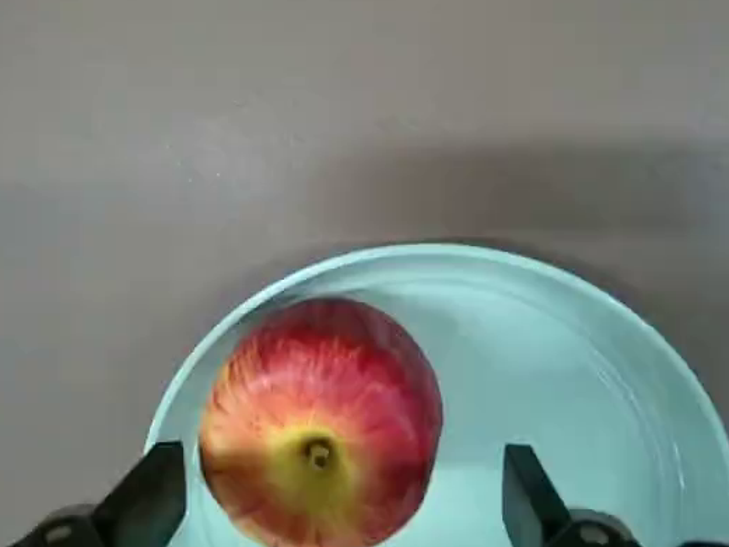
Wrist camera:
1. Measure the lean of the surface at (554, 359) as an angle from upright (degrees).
82 deg
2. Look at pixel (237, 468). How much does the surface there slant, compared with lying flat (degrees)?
6 deg
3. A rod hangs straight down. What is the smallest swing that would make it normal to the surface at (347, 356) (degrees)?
52 deg
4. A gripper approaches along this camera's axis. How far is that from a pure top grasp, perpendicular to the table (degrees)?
11 deg
